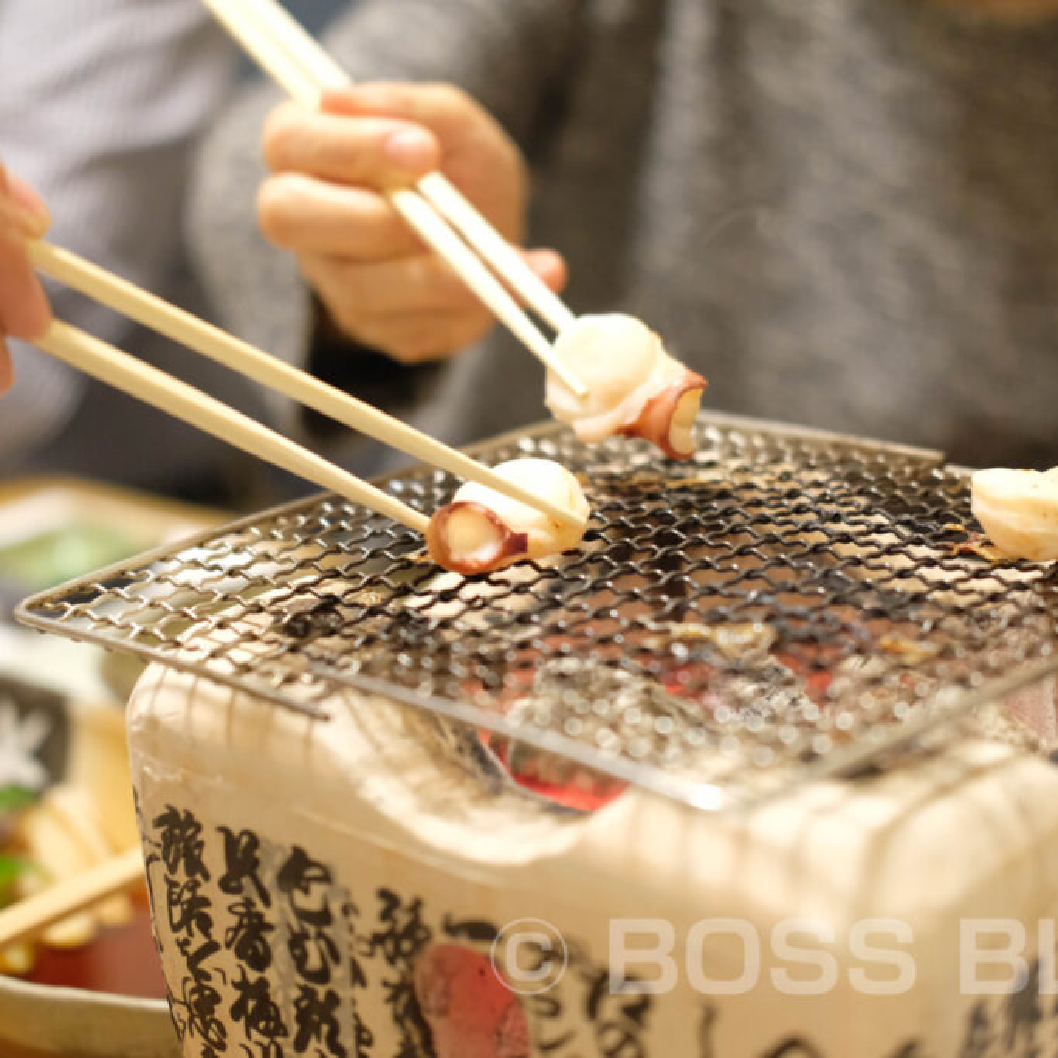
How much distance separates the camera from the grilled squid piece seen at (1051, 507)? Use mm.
Depth: 394 millimetres.
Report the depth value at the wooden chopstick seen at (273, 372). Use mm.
The wooden chopstick seen at (273, 372) sits about 399 millimetres away.
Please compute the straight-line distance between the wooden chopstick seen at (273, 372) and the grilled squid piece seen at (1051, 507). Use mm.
The distance is about 170 millimetres.
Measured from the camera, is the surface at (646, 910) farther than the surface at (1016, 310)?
No.
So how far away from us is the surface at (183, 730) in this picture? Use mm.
The surface at (183, 730) sits about 386 millimetres away.
